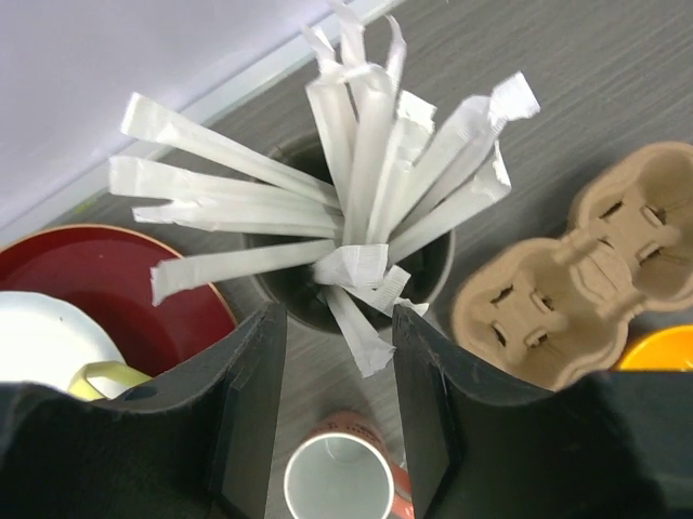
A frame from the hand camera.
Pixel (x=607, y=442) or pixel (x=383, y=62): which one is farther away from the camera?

pixel (x=383, y=62)

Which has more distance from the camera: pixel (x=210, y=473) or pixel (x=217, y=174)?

pixel (x=217, y=174)

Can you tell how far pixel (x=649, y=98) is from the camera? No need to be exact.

34cm

